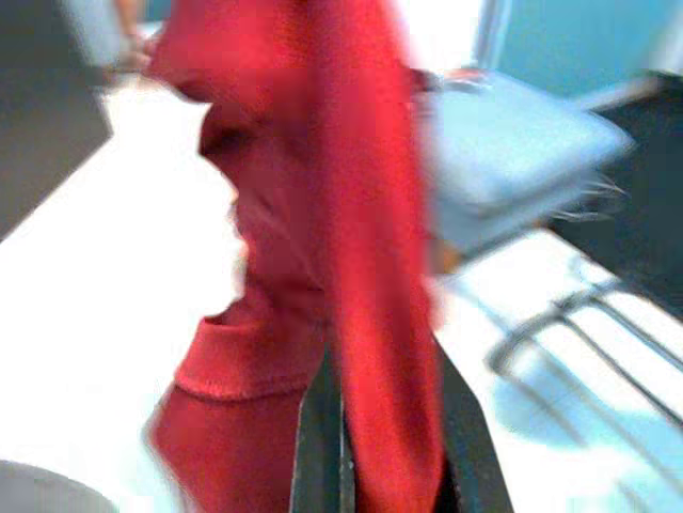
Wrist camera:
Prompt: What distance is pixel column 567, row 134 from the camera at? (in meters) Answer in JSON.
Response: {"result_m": 1.011}

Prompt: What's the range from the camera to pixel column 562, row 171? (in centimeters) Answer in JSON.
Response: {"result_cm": 96.0}

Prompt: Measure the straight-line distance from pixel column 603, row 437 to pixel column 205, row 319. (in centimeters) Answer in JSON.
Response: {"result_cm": 95.0}

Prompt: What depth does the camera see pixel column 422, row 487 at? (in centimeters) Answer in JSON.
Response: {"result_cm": 6.2}

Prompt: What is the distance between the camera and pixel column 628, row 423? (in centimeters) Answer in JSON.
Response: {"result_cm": 86.9}

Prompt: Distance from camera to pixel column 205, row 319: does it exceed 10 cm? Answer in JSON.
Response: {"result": true}

